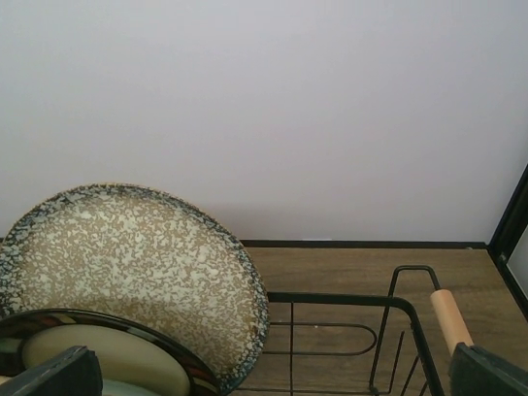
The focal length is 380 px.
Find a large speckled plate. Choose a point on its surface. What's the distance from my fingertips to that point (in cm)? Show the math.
Where the fingertips would meet: pixel (274, 369), depth ≈ 9.5 cm
Large speckled plate: pixel (126, 251), depth ≈ 36.2 cm
Forward = object depth - fingertip depth = 36.2 - 9.5 = 26.7 cm
Right of the fingertips ≈ -13.7 cm
Down from the fingertips ≈ -1.6 cm
Straight-line distance = sqrt(forward^2 + right^2 + down^2) = sqrt(26.7^2 + (-13.7)^2 + (-1.6)^2) = 30.1 cm
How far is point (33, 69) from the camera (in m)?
0.518
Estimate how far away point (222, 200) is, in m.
0.652
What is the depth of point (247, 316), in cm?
38.4
